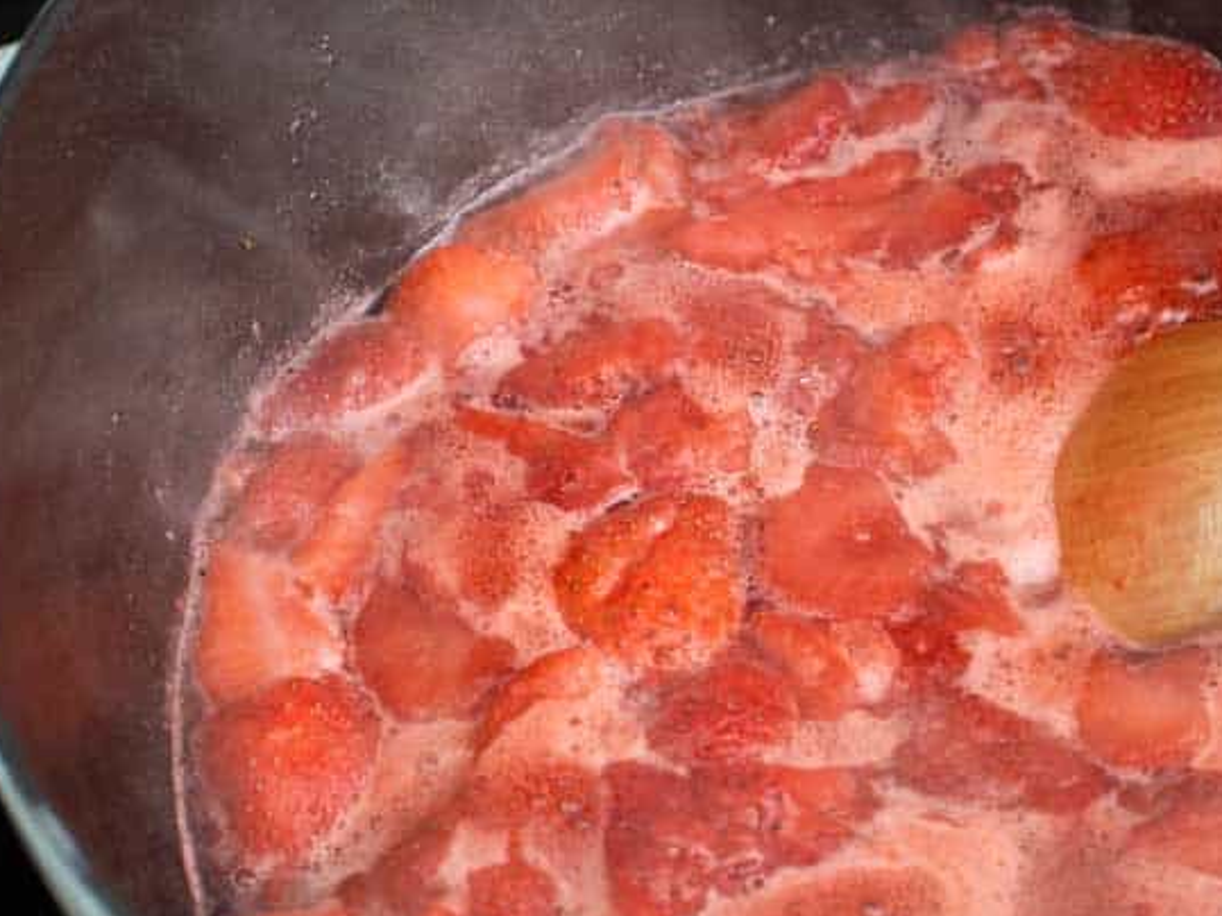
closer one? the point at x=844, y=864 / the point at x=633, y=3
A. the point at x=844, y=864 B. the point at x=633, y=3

A

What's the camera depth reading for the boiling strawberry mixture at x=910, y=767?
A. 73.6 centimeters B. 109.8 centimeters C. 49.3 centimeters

C

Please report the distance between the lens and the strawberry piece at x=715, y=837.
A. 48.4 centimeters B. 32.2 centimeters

A

